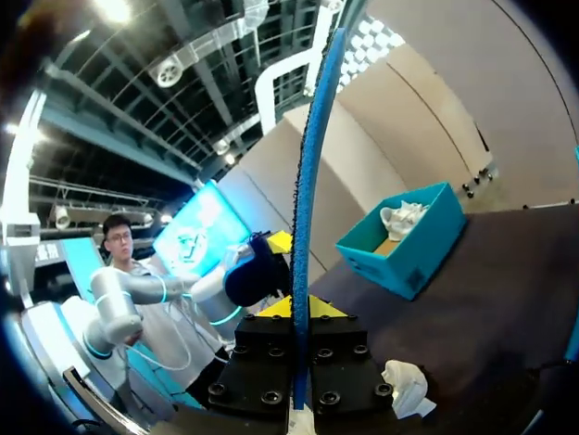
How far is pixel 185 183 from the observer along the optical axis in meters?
6.377

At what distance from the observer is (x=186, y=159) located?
5.943 meters

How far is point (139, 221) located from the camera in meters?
5.531

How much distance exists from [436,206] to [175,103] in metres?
5.757

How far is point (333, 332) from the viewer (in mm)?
68

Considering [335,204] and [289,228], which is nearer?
[335,204]

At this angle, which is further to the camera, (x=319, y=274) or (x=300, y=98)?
(x=300, y=98)

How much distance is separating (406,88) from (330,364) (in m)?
2.408

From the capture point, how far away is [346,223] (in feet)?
5.864

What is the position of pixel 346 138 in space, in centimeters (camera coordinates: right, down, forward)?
(57.4, -80.9, 181.8)

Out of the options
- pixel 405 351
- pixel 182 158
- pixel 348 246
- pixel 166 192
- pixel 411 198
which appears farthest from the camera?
pixel 166 192

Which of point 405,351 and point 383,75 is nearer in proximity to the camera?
point 405,351

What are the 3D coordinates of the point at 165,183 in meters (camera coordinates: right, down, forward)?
(-4.393, -1.235, 5.823)

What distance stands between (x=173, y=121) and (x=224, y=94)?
1682 millimetres

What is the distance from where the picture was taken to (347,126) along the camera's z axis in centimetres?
187.5

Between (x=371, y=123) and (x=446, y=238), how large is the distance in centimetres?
191.8

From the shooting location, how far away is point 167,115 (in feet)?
13.202

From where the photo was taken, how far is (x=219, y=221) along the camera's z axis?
5.619 feet

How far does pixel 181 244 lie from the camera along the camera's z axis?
174.7 centimetres

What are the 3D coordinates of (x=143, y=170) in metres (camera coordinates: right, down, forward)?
(-4.379, -1.436, 4.495)

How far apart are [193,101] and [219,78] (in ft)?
3.177

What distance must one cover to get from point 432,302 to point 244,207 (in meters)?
1.910

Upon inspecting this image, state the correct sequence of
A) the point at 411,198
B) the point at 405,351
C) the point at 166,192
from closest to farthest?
the point at 405,351, the point at 411,198, the point at 166,192
